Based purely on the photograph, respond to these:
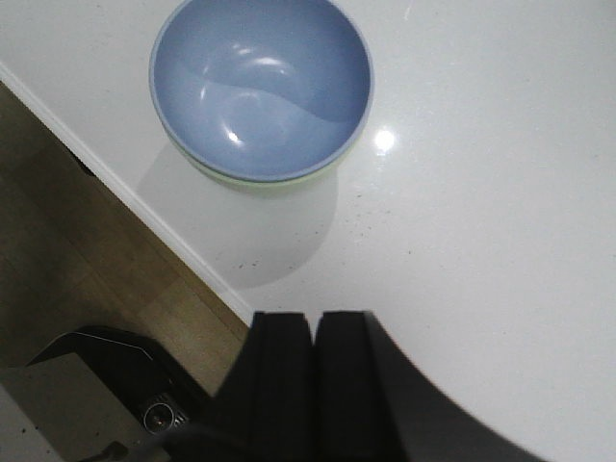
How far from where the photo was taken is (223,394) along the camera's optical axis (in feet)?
0.270

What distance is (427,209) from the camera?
0.343m

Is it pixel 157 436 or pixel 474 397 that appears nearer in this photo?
pixel 157 436

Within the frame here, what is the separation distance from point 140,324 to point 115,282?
4.41 inches

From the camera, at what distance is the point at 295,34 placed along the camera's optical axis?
33.1cm

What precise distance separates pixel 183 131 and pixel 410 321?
0.632 ft

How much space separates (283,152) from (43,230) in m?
0.953

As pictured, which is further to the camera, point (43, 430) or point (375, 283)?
point (43, 430)

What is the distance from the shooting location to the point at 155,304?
1039 mm

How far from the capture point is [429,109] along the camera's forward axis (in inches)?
14.79

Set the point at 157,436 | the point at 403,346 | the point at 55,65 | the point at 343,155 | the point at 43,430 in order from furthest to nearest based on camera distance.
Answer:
the point at 43,430 → the point at 55,65 → the point at 403,346 → the point at 343,155 → the point at 157,436

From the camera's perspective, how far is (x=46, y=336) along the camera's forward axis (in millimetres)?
1003

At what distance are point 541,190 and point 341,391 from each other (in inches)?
12.61

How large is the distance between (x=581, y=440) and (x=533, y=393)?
1.48 inches

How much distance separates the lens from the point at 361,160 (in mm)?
355

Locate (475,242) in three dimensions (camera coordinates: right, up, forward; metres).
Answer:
(0.121, -0.016, 0.336)

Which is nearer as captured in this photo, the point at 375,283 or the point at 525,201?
the point at 375,283

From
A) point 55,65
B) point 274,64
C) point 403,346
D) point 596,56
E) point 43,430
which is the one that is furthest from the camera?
point 43,430

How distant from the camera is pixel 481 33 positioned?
1.337 ft

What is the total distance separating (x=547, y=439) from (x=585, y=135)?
0.748 ft

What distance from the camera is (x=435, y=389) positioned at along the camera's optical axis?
8.4 centimetres

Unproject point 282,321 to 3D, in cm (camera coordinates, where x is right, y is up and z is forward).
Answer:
(-0.5, -2.3, 10.5)

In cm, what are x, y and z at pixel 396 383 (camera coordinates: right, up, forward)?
(1.6, -2.9, 8.5)
